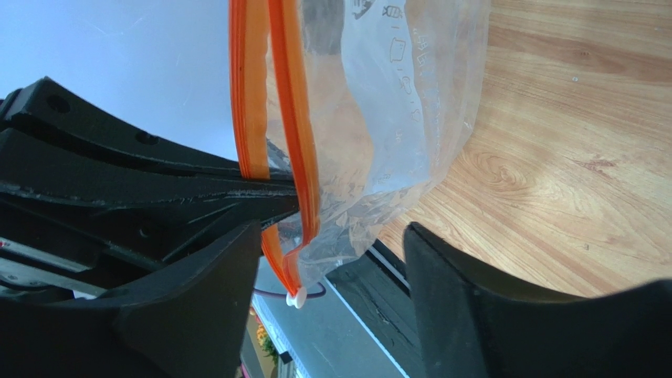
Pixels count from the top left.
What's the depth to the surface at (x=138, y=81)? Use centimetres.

62.8 centimetres.

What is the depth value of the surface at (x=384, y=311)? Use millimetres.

470 millimetres.

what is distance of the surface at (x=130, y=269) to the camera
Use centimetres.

16.4 centimetres.

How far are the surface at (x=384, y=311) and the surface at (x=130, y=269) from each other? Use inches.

14.8 inches.

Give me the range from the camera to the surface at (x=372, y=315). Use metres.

0.495 metres.

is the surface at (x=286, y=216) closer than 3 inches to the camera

Nope.

